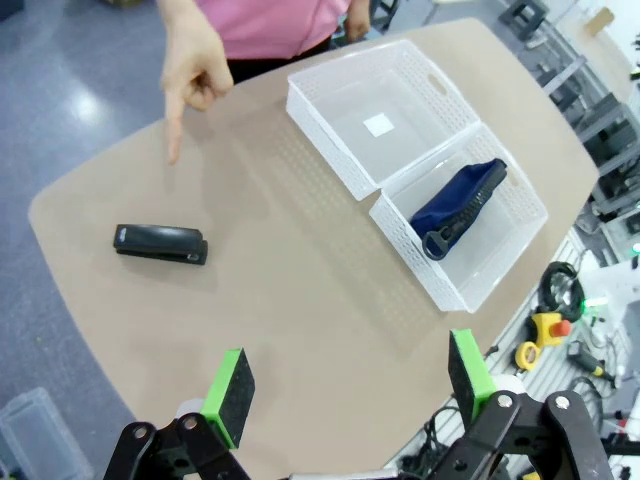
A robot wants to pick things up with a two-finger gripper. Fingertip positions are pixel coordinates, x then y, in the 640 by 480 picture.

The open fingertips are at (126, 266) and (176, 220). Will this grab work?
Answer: Yes

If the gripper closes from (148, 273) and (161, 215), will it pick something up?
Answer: Yes

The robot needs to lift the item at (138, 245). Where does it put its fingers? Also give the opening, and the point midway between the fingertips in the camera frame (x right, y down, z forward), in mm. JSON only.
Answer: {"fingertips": [[146, 272], [176, 218]], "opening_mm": 79, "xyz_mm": [-199, -1, 421]}

